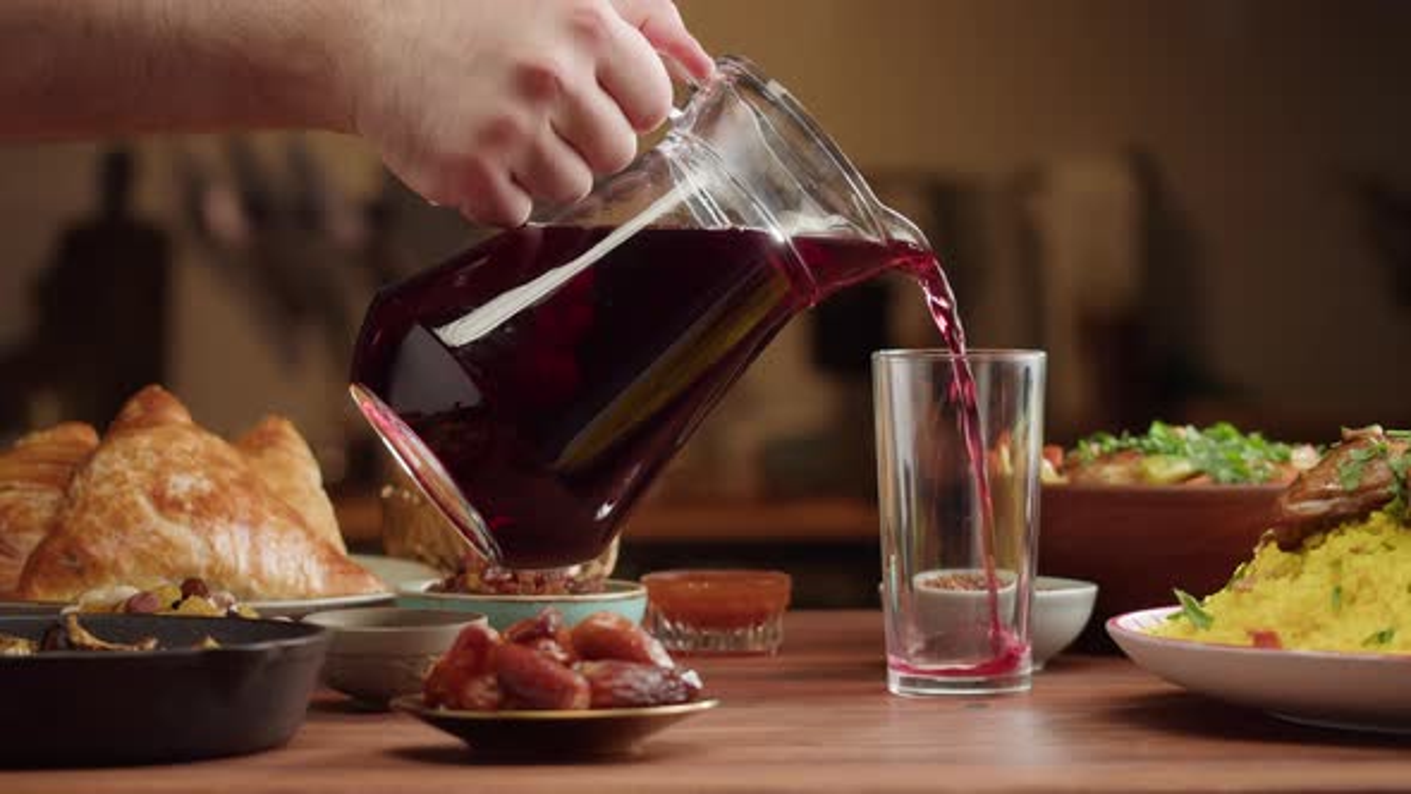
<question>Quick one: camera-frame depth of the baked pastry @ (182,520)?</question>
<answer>about 166 centimeters</answer>
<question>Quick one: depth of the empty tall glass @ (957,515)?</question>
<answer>about 157 centimeters</answer>
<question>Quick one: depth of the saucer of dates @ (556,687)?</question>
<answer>about 135 centimeters</answer>
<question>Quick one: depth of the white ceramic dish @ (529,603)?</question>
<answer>about 160 centimeters</answer>
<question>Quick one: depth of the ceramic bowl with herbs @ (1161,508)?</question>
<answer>about 172 centimeters</answer>
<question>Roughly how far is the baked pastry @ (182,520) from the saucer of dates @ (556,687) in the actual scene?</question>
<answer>about 37 centimeters</answer>
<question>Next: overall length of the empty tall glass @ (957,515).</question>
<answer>about 15 centimeters</answer>
